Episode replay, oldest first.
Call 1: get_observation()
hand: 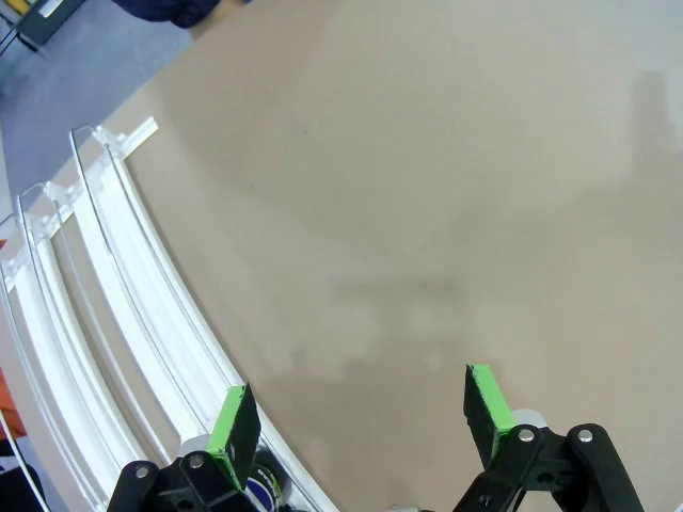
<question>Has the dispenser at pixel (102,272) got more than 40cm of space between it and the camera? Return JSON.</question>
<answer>{"estimate": false}</answer>
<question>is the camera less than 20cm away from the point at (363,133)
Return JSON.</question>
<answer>{"estimate": false}</answer>
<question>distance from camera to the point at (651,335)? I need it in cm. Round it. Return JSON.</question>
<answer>{"estimate_cm": 21}</answer>
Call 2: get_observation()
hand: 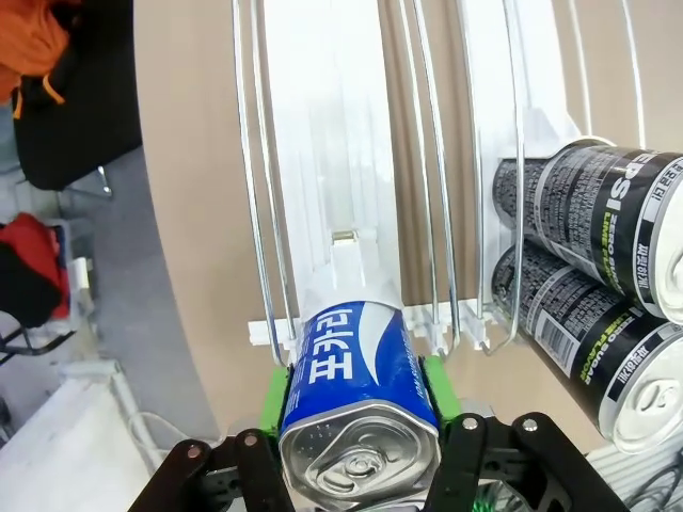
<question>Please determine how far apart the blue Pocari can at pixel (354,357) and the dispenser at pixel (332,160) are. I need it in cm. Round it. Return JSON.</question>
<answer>{"estimate_cm": 13}</answer>
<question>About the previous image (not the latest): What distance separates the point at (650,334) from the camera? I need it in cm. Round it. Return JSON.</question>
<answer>{"estimate_cm": 21}</answer>
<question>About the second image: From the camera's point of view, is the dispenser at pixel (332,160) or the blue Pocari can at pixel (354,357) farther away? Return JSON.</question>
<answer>{"estimate": "dispenser"}</answer>
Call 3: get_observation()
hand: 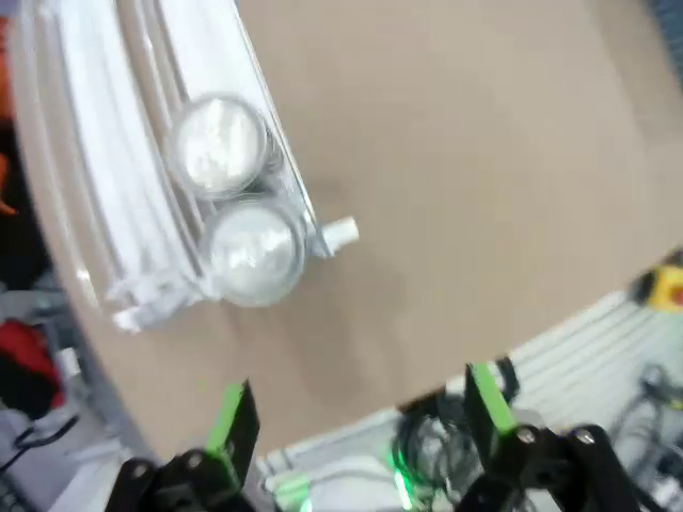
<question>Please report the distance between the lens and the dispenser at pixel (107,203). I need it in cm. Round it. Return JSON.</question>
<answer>{"estimate_cm": 32}</answer>
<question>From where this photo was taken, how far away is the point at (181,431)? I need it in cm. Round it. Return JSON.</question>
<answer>{"estimate_cm": 36}</answer>
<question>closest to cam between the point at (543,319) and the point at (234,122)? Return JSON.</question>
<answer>{"estimate": "point at (234,122)"}</answer>
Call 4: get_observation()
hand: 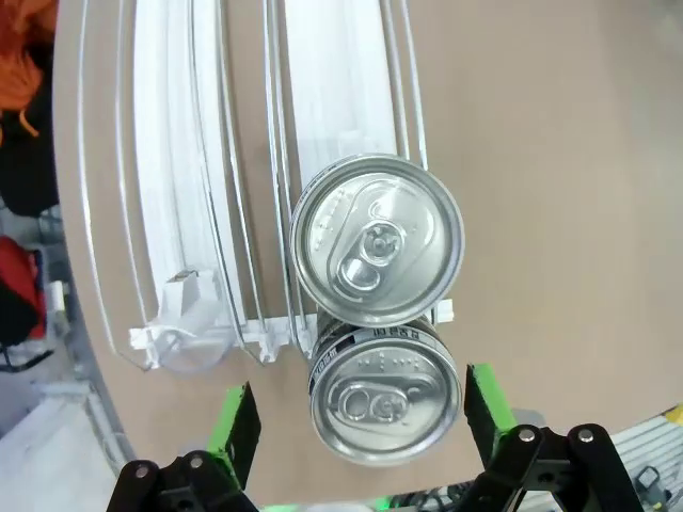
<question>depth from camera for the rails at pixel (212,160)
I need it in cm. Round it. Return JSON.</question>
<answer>{"estimate_cm": 25}</answer>
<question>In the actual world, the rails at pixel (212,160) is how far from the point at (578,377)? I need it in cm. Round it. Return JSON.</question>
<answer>{"estimate_cm": 35}</answer>
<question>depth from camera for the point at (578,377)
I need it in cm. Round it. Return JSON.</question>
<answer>{"estimate_cm": 29}</answer>
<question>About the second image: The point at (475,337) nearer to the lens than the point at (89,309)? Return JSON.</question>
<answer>{"estimate": true}</answer>
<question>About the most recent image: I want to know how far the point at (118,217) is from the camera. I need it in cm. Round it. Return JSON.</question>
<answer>{"estimate_cm": 26}</answer>
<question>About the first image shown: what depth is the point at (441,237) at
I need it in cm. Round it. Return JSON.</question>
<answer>{"estimate_cm": 24}</answer>
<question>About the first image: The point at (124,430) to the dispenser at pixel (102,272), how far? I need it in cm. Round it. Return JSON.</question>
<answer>{"estimate_cm": 13}</answer>
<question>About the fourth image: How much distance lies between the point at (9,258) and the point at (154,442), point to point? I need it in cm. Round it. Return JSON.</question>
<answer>{"estimate_cm": 113}</answer>
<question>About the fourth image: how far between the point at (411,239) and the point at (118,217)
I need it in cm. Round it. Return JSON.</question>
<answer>{"estimate_cm": 24}</answer>
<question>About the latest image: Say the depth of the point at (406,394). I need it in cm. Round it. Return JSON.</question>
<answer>{"estimate_cm": 13}</answer>
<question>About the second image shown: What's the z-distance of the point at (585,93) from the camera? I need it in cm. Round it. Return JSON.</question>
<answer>{"estimate_cm": 21}</answer>
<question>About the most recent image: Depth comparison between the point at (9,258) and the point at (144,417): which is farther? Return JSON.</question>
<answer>{"estimate": "point at (9,258)"}</answer>
